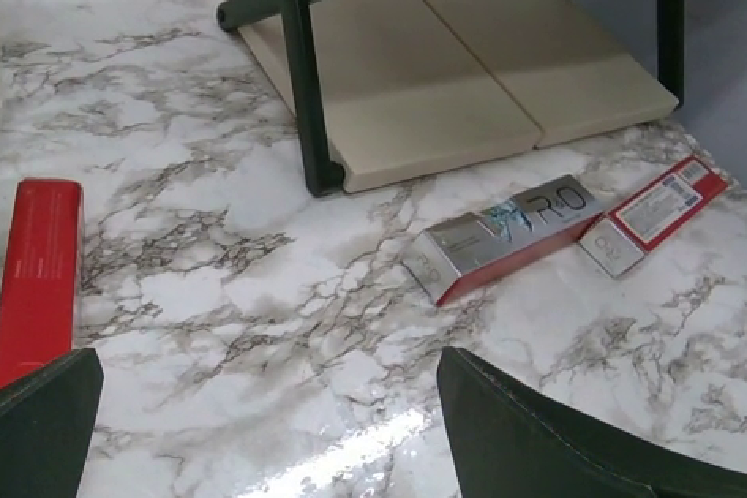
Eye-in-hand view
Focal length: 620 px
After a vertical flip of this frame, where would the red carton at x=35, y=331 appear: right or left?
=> left
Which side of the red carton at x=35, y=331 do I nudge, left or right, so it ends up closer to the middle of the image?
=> left
